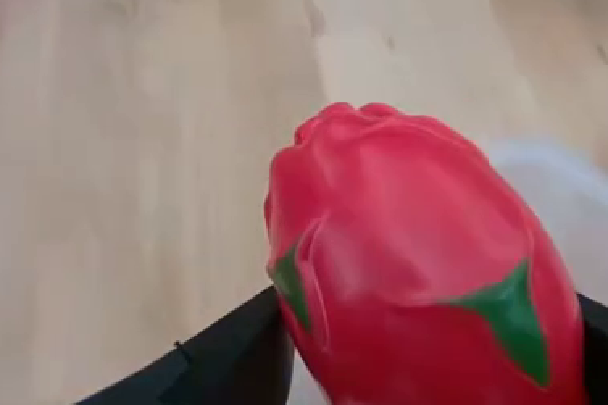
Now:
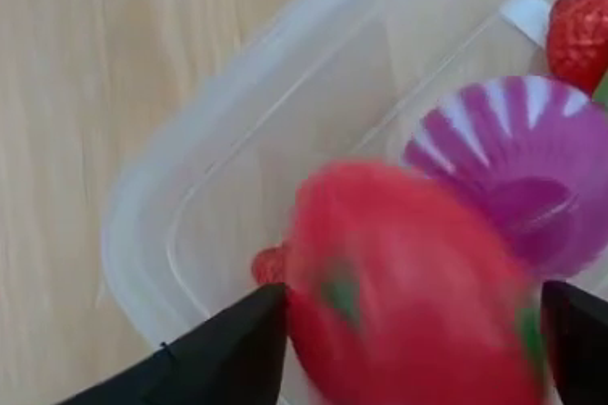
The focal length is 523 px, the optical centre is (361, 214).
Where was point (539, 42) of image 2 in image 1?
hidden
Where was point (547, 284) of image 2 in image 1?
on the gripper
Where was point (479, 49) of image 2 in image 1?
hidden
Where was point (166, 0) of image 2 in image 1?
[193, 281]
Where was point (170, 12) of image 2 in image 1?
[195, 291]
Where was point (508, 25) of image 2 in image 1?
hidden
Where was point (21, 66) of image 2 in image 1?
[66, 340]
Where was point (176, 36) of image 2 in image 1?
[200, 312]
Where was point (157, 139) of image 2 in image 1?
out of view
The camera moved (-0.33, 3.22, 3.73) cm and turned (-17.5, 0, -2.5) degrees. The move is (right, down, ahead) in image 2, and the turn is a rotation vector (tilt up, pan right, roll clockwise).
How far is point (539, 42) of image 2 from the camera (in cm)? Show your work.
Same point in image 1: hidden, so can't triangulate
Estimated depth ≈ 16.6 cm
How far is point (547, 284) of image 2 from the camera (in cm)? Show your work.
Same point in image 1: it moves with the camera, so can't triangulate
Estimated depth ≈ 10.4 cm
